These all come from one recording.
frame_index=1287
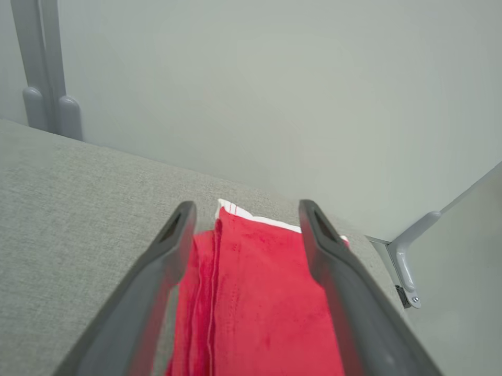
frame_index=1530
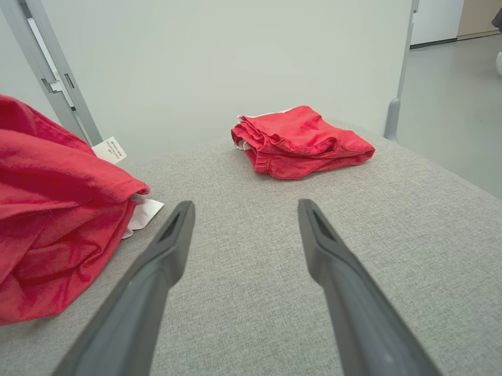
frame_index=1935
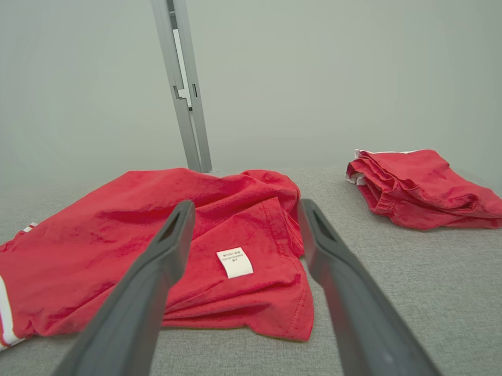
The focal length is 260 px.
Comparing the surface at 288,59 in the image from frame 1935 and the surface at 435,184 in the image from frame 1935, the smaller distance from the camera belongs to the surface at 435,184 in the image from frame 1935.
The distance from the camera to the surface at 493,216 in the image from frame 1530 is 25.3 cm.
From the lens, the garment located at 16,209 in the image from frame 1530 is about 15.9 cm away.
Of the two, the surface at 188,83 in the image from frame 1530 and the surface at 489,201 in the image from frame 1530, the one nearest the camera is the surface at 489,201 in the image from frame 1530.
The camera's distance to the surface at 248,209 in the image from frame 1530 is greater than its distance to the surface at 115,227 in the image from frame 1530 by 5.5 cm.
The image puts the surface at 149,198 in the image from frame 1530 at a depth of 32.4 cm.
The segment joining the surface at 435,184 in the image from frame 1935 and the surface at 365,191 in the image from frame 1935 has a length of 8.2 cm.
